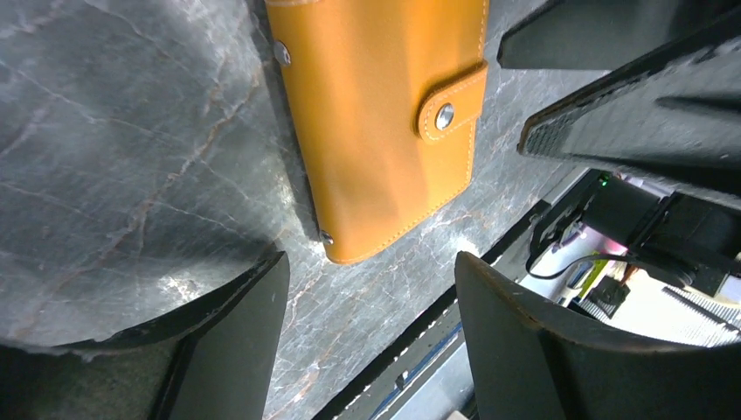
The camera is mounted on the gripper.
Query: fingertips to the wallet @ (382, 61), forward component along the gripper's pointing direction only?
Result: The wallet @ (382, 61) is 2.4 cm ahead.
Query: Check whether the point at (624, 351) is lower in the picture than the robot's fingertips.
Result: Yes.
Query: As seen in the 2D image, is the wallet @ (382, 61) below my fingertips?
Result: No.
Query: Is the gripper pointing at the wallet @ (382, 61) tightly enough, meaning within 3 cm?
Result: no
